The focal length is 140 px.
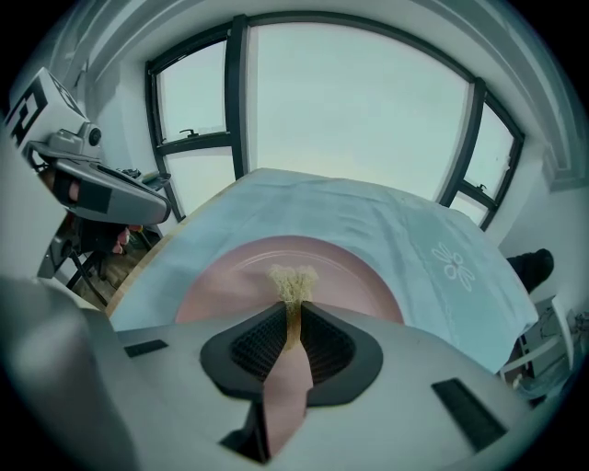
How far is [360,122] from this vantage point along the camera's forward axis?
0.693 meters

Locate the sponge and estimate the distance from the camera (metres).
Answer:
(293, 281), 0.112 metres

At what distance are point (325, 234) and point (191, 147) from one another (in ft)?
4.219

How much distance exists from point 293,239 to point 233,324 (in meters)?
0.157

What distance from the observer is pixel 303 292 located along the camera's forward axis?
0.356 ft

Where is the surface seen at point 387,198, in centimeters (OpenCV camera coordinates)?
(36.7, -14.1, 47.4)

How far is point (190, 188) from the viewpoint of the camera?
114.2 cm

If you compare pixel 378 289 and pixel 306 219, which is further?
pixel 306 219

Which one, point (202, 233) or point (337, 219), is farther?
point (337, 219)

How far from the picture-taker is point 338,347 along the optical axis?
0.062m

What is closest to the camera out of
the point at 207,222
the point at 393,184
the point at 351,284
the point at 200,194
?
the point at 351,284

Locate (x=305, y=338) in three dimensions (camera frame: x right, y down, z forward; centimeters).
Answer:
(0.9, 8.4, 9.7)

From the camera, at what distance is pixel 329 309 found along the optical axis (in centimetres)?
9.0

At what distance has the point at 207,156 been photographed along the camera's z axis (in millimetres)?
921

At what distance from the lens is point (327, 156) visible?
876 millimetres

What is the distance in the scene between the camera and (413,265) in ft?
0.724

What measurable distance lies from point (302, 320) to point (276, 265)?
0.106 m

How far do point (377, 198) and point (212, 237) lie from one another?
0.537 metres
